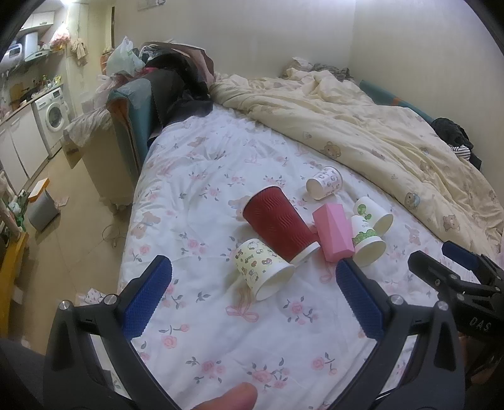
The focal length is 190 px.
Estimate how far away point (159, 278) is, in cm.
9.3
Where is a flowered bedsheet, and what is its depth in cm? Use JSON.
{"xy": [300, 343], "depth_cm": 21.7}
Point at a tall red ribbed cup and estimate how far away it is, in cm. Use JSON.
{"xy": [272, 215], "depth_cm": 31.1}
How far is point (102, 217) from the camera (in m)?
0.89
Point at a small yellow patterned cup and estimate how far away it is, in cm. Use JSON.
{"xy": [265, 271], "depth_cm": 23.5}
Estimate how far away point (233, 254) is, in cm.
31.7
